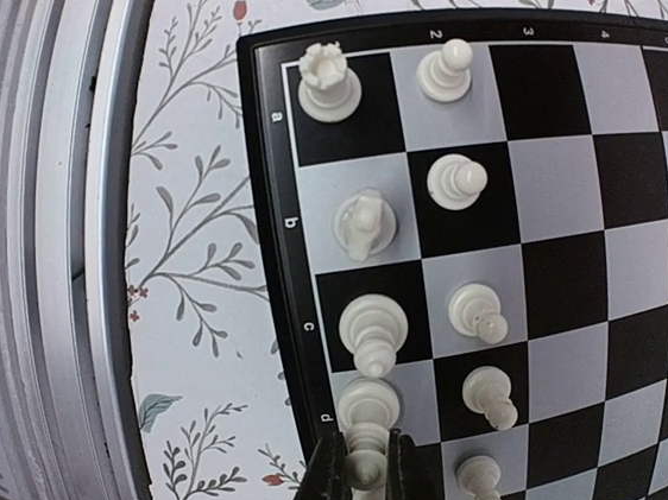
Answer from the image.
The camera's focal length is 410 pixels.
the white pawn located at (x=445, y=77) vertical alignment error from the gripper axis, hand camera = 8.4 cm up
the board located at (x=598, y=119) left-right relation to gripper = right
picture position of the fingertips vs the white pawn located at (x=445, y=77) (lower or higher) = lower
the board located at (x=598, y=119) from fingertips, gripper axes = 7.8 cm to the right / 7.6 cm up / 5.8 cm forward
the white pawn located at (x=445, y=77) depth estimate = 10.5 cm
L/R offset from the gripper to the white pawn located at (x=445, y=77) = 2.2 cm to the right
